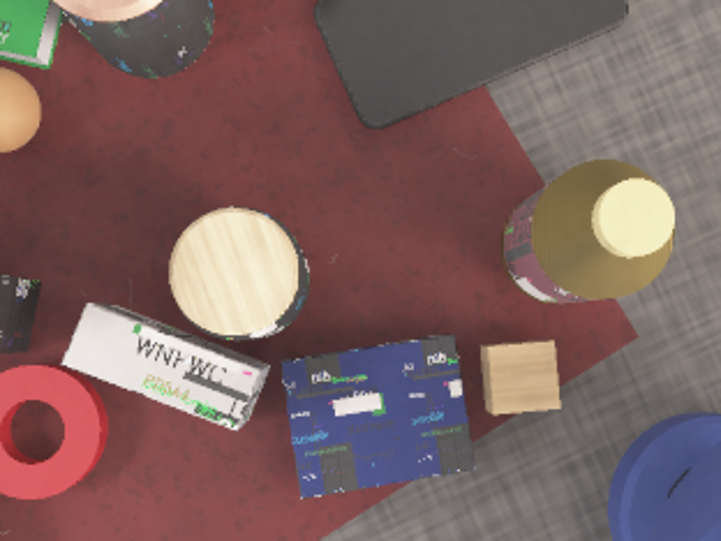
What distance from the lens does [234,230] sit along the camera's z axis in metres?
0.508

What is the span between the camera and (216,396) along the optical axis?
53.8cm

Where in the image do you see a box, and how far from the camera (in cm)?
(167, 364), 53.9 cm

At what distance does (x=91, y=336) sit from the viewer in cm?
53.9

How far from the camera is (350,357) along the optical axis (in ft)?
1.915

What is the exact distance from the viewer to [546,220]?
0.490 m

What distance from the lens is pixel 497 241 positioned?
61.6 centimetres

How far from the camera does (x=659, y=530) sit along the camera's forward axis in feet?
1.660
